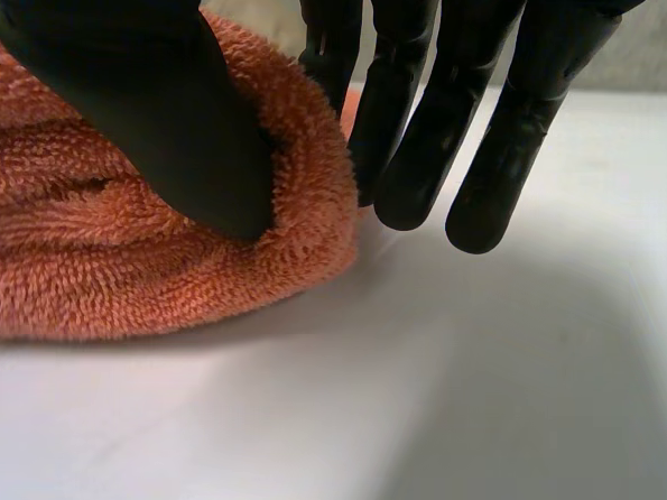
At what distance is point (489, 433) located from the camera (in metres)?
0.20

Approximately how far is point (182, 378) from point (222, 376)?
23 millimetres

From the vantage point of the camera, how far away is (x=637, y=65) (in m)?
0.49

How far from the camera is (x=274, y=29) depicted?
21.34 inches

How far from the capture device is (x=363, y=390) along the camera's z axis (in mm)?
225

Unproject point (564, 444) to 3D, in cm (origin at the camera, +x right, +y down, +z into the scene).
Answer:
(10.3, 8.7, 19.6)

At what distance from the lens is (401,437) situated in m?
0.21

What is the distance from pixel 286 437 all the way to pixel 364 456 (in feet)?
0.13

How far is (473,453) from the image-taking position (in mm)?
198

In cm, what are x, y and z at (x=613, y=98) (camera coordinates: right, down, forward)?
(29.7, -16.1, 45.8)

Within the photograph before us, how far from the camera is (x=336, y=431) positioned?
21.1cm

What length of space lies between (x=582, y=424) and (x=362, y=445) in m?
0.10

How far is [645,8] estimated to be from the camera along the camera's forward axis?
46.9 cm

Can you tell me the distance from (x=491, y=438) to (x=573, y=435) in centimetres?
3.6

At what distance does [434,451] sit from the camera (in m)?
0.20

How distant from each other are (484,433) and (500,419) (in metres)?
0.01

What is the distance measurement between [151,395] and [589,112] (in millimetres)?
447

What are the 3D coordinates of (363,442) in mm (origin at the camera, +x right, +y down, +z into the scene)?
(14, 89, 207)
